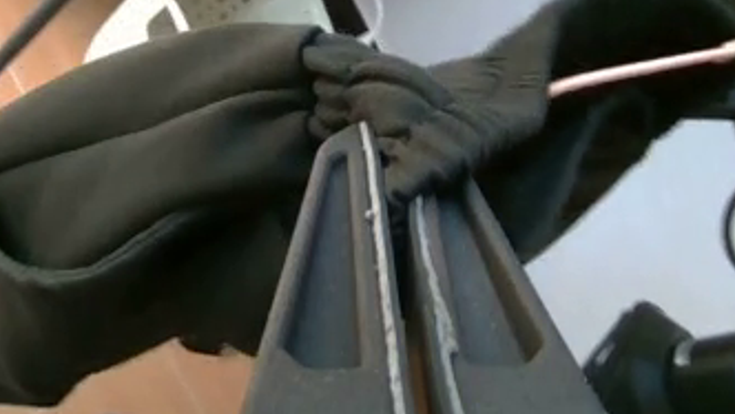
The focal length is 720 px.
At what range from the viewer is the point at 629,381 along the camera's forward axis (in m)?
0.63

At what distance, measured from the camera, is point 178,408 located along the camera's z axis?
4.005 ft

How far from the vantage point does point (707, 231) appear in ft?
4.88

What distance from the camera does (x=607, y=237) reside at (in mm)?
1629

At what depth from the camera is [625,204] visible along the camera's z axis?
1596mm

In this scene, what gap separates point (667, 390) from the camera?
640 millimetres

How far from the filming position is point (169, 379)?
48.10 inches

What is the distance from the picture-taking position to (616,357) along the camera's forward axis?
64.3 cm
